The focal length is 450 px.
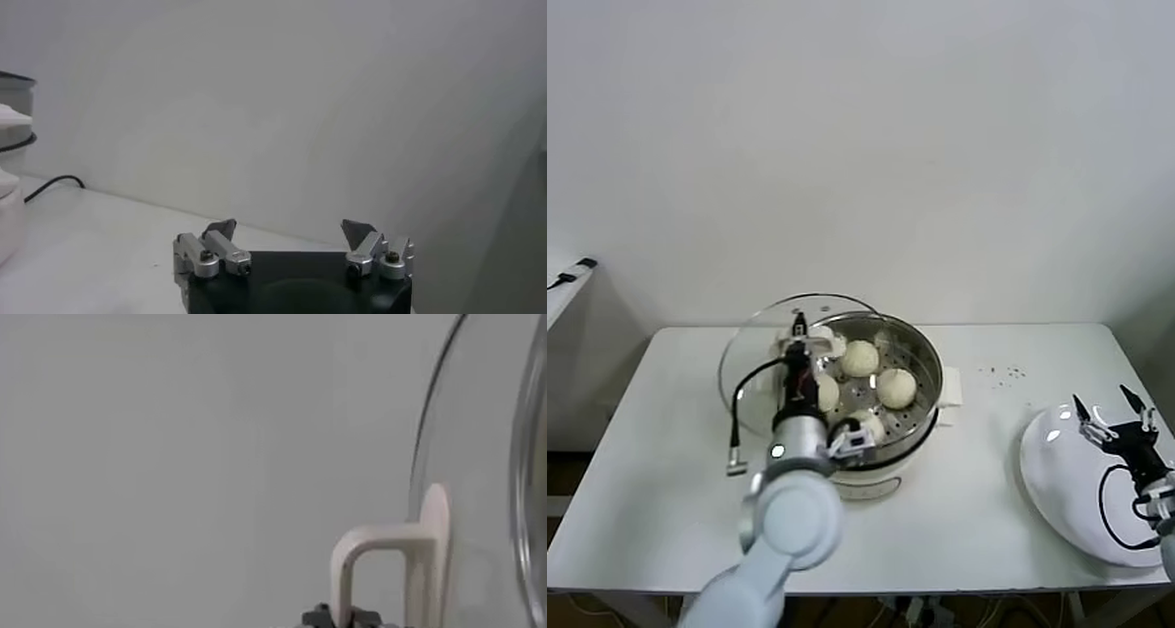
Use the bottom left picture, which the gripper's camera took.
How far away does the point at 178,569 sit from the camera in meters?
0.58

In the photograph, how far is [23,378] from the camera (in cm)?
58.1

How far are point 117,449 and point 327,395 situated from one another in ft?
0.86

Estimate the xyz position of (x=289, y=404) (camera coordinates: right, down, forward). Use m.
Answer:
(0.021, -0.078, 0.540)

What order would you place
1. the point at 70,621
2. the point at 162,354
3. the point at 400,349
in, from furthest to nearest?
1. the point at 70,621
2. the point at 162,354
3. the point at 400,349

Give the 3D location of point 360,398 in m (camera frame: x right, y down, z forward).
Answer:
(0.103, -0.084, 0.529)

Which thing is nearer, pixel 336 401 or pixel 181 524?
pixel 336 401

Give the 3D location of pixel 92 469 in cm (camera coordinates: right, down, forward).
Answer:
(-22.2, 0.0, 58.1)

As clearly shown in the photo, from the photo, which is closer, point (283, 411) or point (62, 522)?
point (283, 411)

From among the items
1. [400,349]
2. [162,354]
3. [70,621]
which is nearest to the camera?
[400,349]

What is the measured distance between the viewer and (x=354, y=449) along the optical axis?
53.6 centimetres

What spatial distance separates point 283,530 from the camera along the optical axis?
55.7cm

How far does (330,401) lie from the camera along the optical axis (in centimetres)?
53.3

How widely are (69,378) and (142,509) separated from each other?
0.18 m

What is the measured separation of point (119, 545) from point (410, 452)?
1.253ft

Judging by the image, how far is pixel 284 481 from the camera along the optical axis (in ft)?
1.81

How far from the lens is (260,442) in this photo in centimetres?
54.9

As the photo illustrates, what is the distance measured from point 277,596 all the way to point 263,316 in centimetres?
33.7

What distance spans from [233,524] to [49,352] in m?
0.30

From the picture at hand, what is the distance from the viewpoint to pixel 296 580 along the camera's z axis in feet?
1.84

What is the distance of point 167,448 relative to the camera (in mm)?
566

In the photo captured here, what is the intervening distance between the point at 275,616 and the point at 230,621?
2.42 inches
